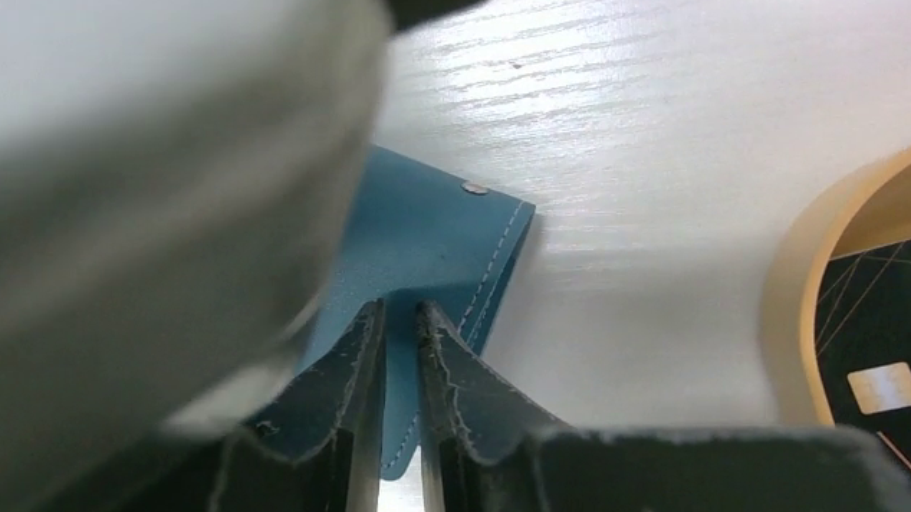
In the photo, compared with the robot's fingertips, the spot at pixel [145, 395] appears lower.
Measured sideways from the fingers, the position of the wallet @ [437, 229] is 0.9 cm to the right.
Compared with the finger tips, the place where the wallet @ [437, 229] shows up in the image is higher.
